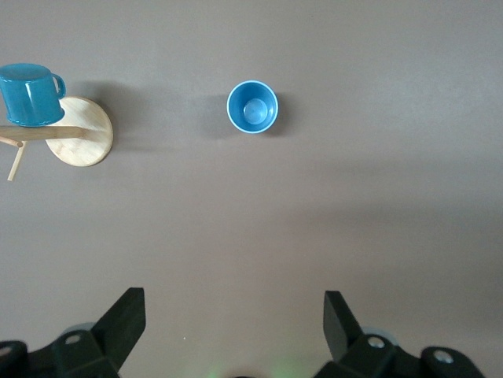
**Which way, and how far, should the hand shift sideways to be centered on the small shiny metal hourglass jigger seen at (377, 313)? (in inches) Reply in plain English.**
I can't tell, because I don't see any small shiny metal hourglass jigger.

